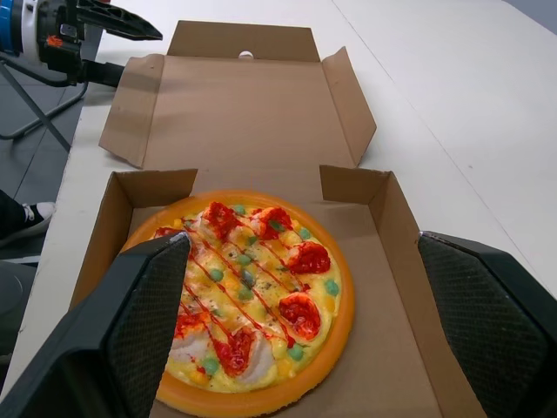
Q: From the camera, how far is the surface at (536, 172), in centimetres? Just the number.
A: 37.5
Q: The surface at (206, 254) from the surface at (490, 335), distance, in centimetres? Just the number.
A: 19.8
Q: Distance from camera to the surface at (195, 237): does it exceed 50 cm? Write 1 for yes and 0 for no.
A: 0
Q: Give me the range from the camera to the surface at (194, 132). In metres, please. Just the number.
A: 0.361
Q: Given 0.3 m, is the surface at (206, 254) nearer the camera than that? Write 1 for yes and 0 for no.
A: 1
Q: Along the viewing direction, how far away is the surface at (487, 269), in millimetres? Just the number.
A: 71
